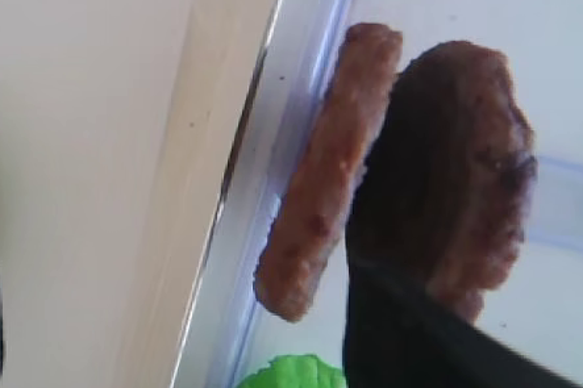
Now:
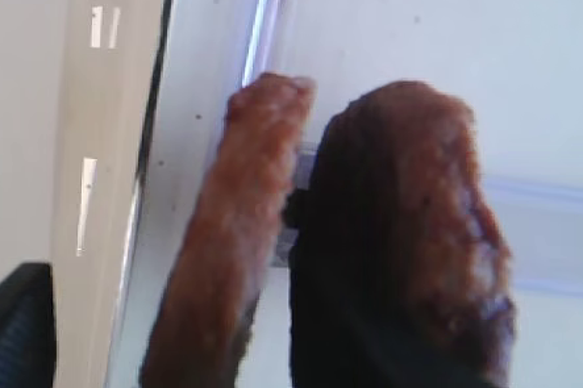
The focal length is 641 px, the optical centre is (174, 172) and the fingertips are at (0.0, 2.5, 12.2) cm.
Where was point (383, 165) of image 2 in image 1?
[444, 88]
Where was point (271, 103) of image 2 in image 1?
[379, 31]
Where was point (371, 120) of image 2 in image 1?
[432, 64]
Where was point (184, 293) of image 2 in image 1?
[325, 139]
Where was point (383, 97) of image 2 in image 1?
[441, 50]
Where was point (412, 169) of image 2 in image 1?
[468, 83]
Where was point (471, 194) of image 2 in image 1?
[509, 98]
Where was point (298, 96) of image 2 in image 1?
[393, 33]
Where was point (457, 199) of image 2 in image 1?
[500, 99]
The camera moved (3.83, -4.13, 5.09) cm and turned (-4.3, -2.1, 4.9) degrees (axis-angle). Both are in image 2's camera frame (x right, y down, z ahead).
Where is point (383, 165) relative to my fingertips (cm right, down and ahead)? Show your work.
In image 1: (444, 88)
Lens distortion: small
With the camera's turn undone = (444, 88) rotated by (4.3, 2.1, -4.9) degrees = (466, 12)
Parallax in y = 12 - 165 = -153 px
Pixels from centre = 12 - 172 = -160 px
Depth = (focal length * move down - pixels from centre * move ahead) / parallax = (641 * (-4.13) - (-160) * 5.09) / (-153) = (-2647.33 - (-814.4)) / (-153) = -1832.93 / (-153) = 12.0 cm
Right of the camera = (x - centre x) * depth / focal length = (383 - 174) * 12.0 / 641 = 3.9 cm
Down from the camera = (y - centre y) * depth / focal length = (165 - 172) * 12.0 / 641 = -0.1 cm
From the fingertips = (right, down, depth) - fingertips = (3.9, -0.1, 12.0) - (0.0, 2.5, 12.2) = (3.9, -2.6, -0.2) cm
Between the fingers? no
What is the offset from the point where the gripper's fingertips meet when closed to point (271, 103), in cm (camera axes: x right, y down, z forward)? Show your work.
In image 1: (379, 31)
Lens distortion: small
With the camera's turn undone = (379, 31) rotated by (4.3, 2.1, -4.9) degrees = (394, -41)
Parallax in y = -41 - 103 = -144 px
Pixels from centre = -41 - 172 = -213 px
Depth = (focal length * move down - pixels from centre * move ahead) / parallax = (641 * (-4.13) - (-213) * 5.09) / (-144) = (-2647.33 - (-1084.17)) / (-144) = -1563.16 / (-144) = 10.9 cm
Right of the camera = (x - centre x) * depth / focal length = (271 - 174) * 10.9 / 641 = 1.6 cm
Down from the camera = (y - centre y) * depth / focal length = (103 - 172) * 10.9 / 641 = -1.2 cm
From the fingertips = (right, down, depth) - fingertips = (1.6, -1.2, 10.9) - (0.0, 2.5, 12.2) = (1.6, -3.7, -1.3) cm
Between the fingers? no
